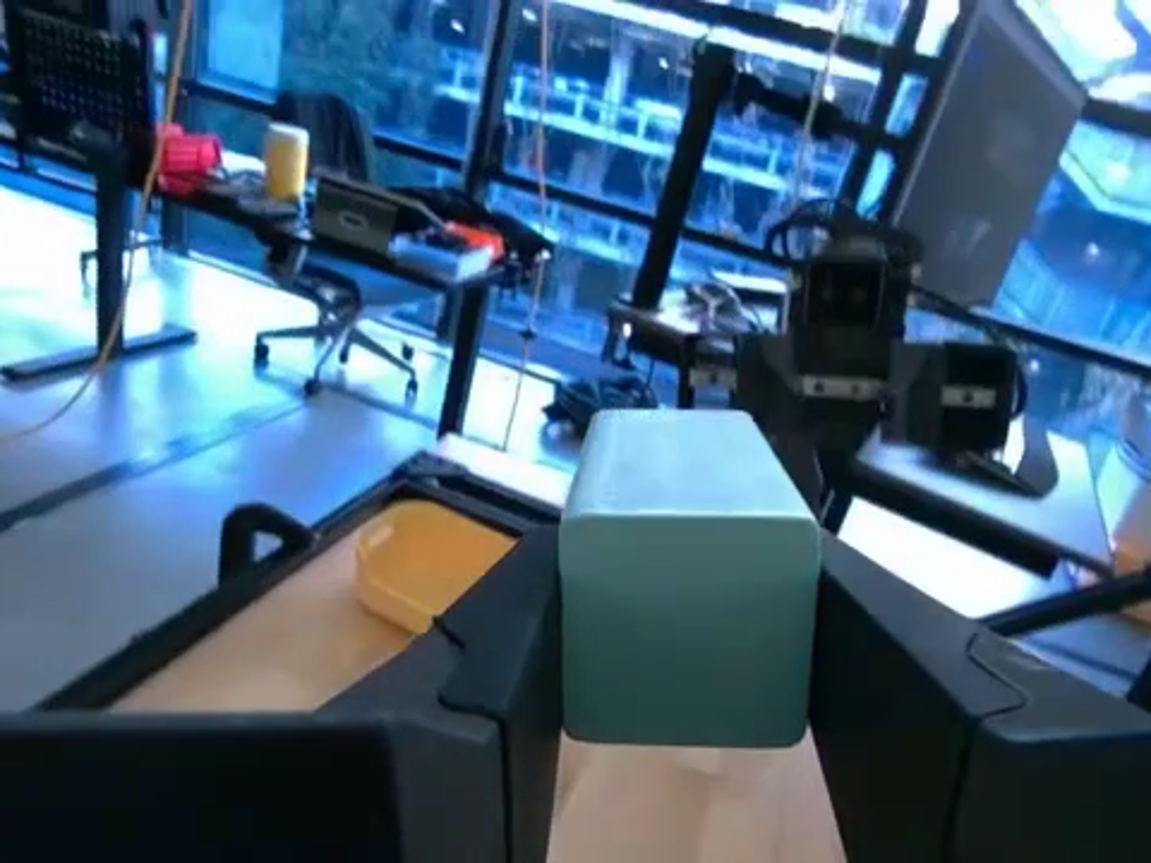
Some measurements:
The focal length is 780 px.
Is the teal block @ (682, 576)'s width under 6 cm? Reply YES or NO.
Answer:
YES
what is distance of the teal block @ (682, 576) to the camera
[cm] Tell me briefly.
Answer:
About 8.9 cm from the camera.
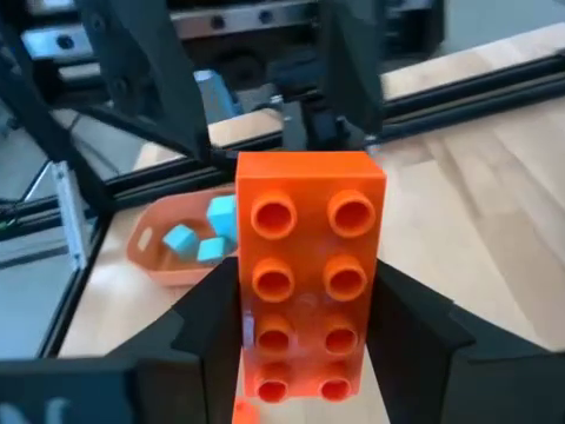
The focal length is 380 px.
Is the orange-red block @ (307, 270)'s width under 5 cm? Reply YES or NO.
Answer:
YES
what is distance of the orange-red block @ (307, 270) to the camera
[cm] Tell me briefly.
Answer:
About 8.6 cm from the camera.
